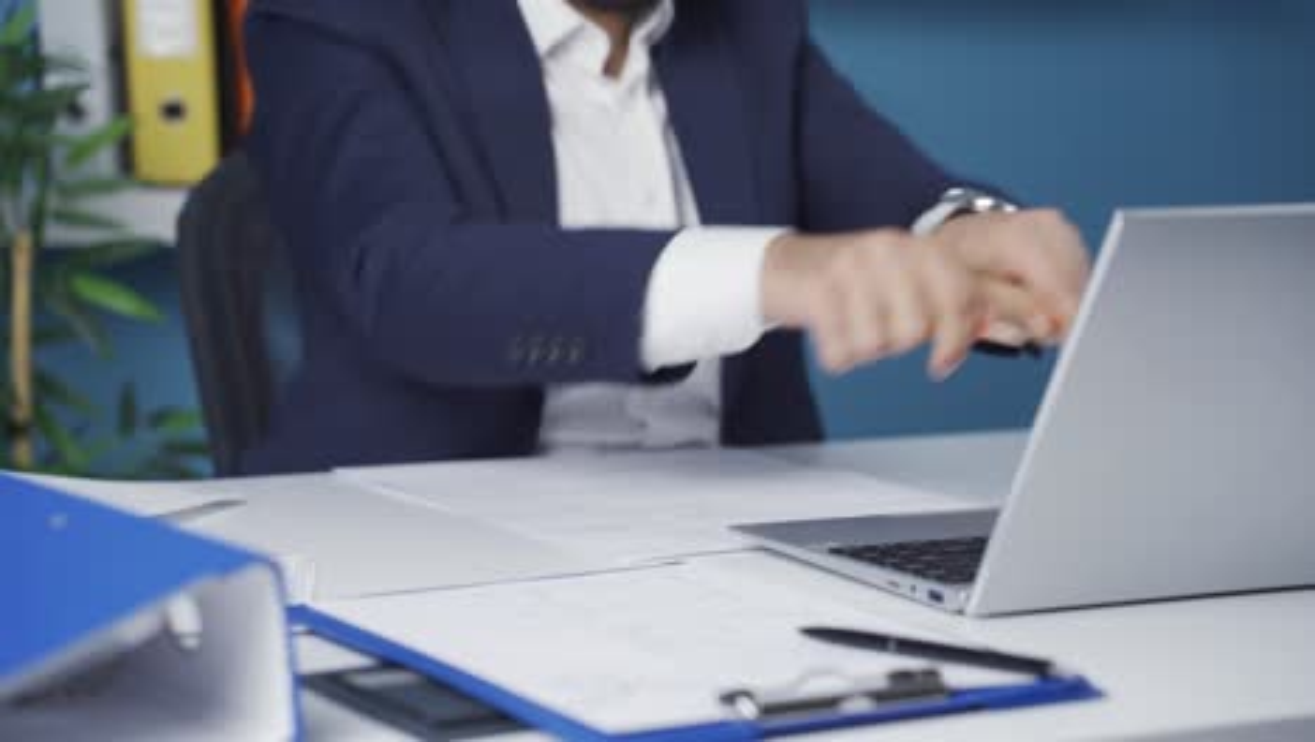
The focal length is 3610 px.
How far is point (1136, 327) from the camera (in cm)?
161.1
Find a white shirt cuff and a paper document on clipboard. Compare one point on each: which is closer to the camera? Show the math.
White shirt cuff: at (706, 296), depth ≈ 185.9 cm
Paper document on clipboard: at (636, 639), depth ≈ 159.8 cm
Compare the depths: 159.8 < 185.9
Closer: paper document on clipboard
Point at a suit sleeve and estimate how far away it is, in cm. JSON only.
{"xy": [428, 231], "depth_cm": 201.0}
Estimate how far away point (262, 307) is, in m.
2.250
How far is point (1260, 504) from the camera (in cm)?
170.7
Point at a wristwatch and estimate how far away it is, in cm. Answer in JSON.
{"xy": [959, 209], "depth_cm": 220.0}
